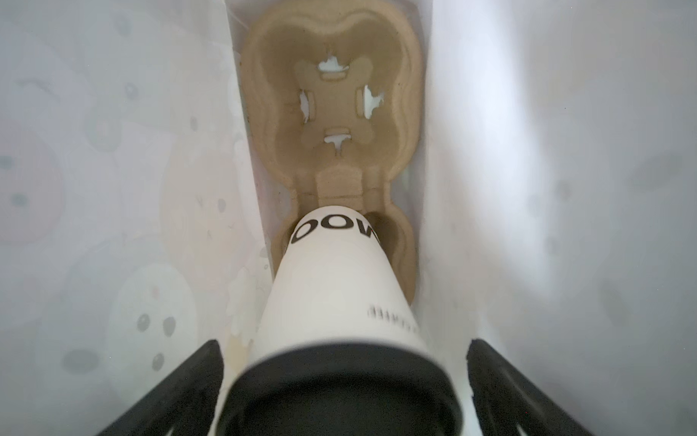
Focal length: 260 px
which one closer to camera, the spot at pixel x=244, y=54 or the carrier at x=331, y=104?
the spot at pixel x=244, y=54
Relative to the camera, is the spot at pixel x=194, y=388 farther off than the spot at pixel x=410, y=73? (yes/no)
no
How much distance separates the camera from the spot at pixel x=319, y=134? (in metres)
about 0.183 m
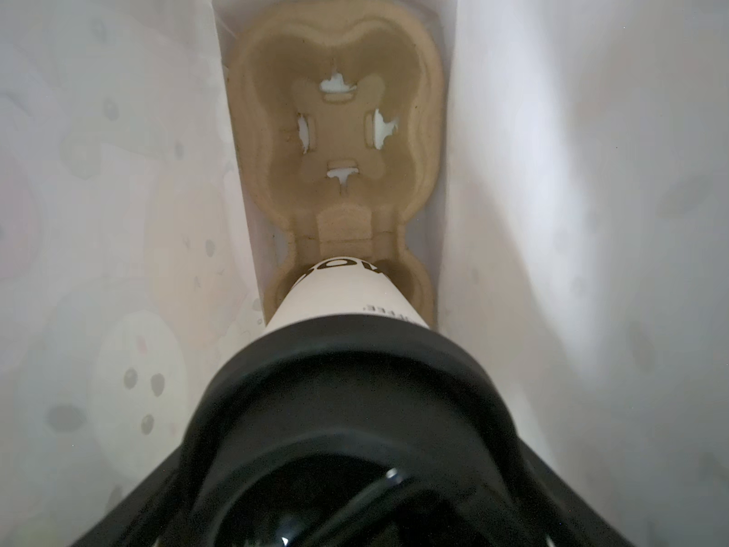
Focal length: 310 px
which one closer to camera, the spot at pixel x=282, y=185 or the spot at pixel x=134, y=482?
the spot at pixel x=134, y=482
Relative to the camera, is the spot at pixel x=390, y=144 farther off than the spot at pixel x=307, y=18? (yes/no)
yes
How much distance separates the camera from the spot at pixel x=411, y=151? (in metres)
about 0.164 m
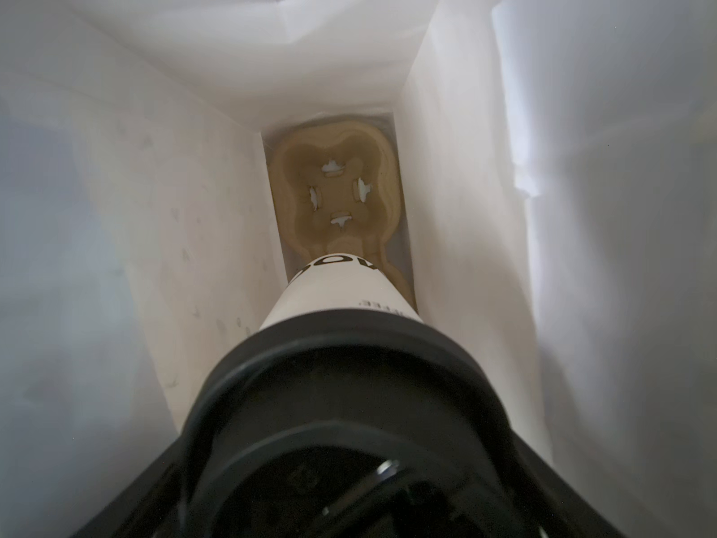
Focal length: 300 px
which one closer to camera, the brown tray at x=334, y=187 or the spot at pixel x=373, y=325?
the spot at pixel x=373, y=325
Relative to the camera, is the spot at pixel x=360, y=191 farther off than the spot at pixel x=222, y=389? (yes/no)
yes
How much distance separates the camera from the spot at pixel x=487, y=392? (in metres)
about 0.070 m
